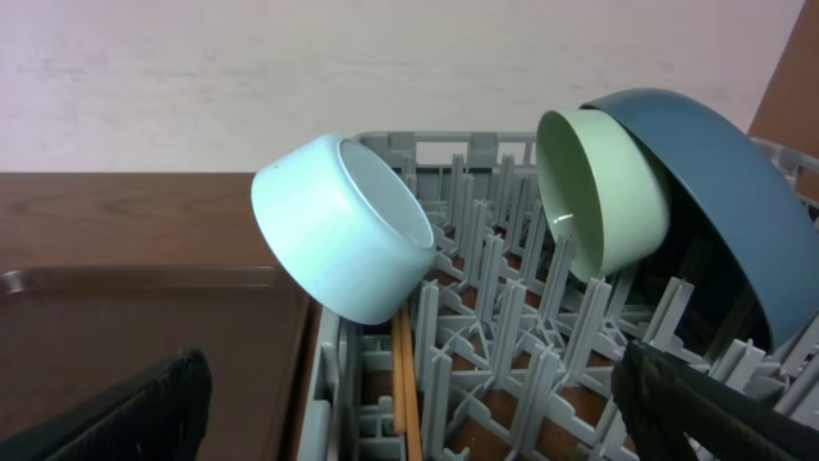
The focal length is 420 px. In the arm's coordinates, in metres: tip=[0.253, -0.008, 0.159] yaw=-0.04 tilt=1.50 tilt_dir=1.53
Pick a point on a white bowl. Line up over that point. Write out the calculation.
White bowl: pixel (342, 222)
Where the gripper would land: below the image
Gap right in the image ≈ -0.031 m
Gap up in the image ≈ 0.109 m
Image right, in the arm's axes = (cos(yaw), sin(yaw)) = (cos(-0.04), sin(-0.04)) = (0.999, -0.040)
Image up, in the arm's axes = (-sin(yaw), cos(yaw)) = (0.040, 0.999)
Move = gap right * image right + gap up * image up = -0.031 * (0.999, -0.040) + 0.109 * (0.040, 0.999) = (-0.027, 0.110) m
Goal = tip + move = (0.253, -0.008) + (-0.027, 0.110) = (0.226, 0.102) m
Distance to move = sqrt((-0.027)^2 + 0.110^2) = 0.113 m
Already lined up (within 0.02 m)? 0.113 >= 0.02, so no
